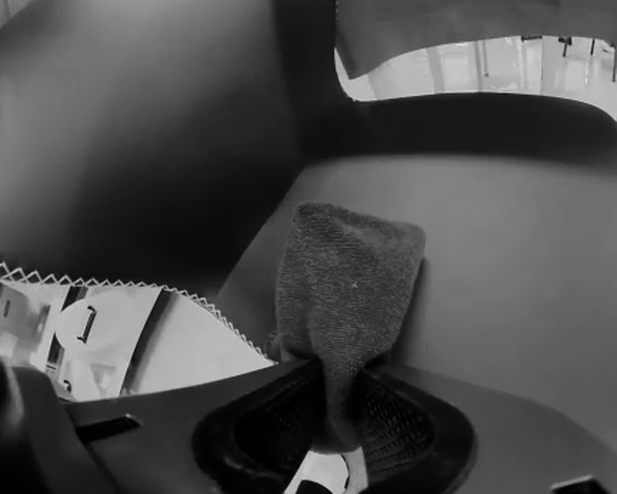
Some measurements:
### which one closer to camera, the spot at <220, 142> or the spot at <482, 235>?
The spot at <482, 235>, by the look of it.

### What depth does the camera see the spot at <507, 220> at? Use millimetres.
Around 109 mm.

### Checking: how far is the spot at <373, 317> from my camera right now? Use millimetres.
Roughly 96 mm from the viewpoint.

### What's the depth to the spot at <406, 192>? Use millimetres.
I'd estimate 168 mm.

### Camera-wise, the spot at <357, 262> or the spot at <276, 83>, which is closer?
I'd say the spot at <357, 262>.

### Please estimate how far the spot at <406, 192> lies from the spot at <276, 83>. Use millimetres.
About 197 mm, straight-line.

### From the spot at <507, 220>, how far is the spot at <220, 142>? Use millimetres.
~254 mm

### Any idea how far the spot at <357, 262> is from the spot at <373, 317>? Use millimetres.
About 29 mm.

